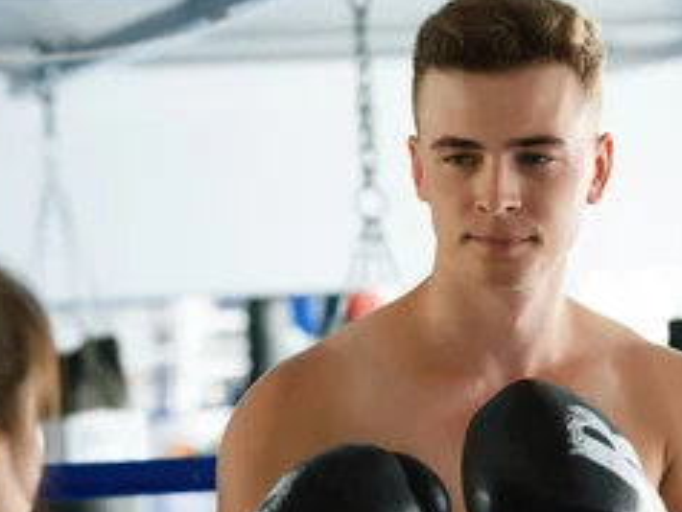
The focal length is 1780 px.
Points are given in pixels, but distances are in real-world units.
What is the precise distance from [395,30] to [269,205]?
1924mm

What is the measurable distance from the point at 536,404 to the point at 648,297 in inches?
278

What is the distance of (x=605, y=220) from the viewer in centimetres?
796

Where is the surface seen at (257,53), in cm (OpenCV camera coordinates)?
(-30, -72, 640)

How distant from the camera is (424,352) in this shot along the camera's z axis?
63.9 inches

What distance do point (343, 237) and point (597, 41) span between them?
6.50 metres

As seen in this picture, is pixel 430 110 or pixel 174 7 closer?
pixel 430 110

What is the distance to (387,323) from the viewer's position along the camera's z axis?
1652 mm

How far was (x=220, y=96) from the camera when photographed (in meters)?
8.00

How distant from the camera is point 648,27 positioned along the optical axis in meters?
6.38

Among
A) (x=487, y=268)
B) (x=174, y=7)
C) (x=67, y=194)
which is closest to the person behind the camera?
(x=487, y=268)

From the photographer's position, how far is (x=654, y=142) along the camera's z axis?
803 centimetres

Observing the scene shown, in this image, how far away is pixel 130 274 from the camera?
7.91 meters

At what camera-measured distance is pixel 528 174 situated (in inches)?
58.1

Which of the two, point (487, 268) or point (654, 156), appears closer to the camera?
point (487, 268)

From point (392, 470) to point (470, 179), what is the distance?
0.89ft

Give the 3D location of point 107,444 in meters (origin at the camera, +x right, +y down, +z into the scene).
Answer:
(-0.77, 0.63, 5.95)

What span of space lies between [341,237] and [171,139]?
0.87 m

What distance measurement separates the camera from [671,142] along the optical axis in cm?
805

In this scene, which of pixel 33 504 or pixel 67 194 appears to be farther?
pixel 67 194

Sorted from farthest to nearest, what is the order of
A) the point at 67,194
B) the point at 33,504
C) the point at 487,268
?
the point at 67,194
the point at 487,268
the point at 33,504

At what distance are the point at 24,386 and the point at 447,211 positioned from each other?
52cm

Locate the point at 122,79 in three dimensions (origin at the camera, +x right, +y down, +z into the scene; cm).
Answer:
(-92, -74, 757)
